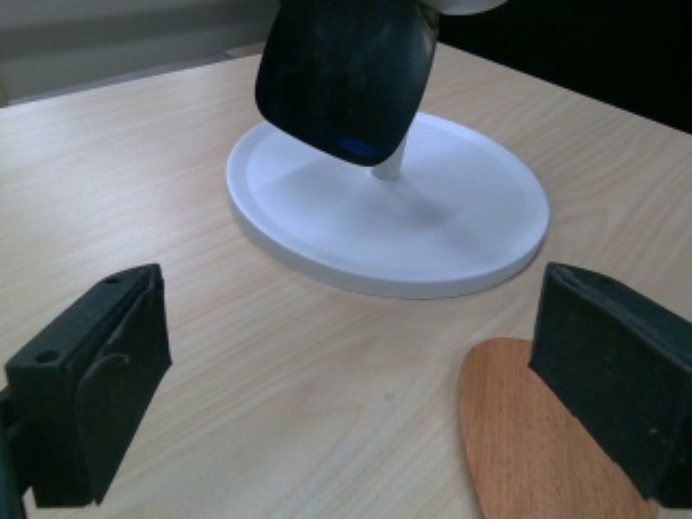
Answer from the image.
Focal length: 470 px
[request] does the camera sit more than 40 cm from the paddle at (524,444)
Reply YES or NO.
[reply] NO.
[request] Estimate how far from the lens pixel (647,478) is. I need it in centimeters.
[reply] 7.2 cm, roughly.
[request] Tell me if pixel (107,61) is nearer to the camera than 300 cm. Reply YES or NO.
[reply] YES.
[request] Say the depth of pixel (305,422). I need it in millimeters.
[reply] Depth: 186 mm.
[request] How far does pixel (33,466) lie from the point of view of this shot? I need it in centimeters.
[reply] Estimated at 6.1 cm.
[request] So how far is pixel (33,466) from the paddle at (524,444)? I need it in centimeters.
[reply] Looks like 17.0 cm.
